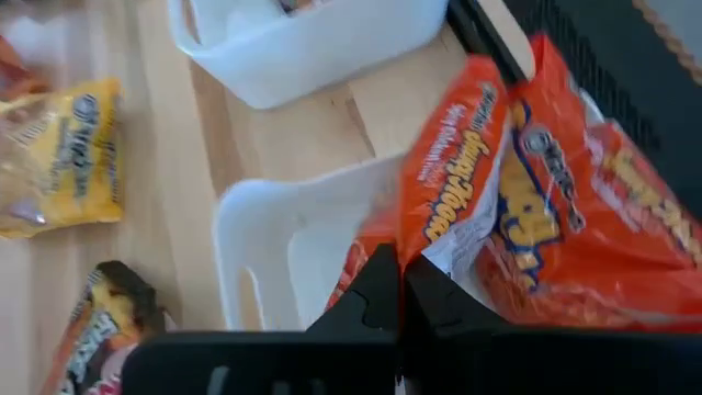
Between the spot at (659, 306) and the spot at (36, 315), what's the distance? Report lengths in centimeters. Best guess: 40.5 centimeters.
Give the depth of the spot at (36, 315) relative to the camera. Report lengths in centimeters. That's 28.5 centimeters.
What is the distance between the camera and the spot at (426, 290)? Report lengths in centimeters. It's 7.4 centimeters away.
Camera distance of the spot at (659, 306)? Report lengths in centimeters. Somewhere near 12.4 centimeters.
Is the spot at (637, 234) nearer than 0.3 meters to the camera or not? Yep
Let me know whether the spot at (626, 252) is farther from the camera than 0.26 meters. Nope
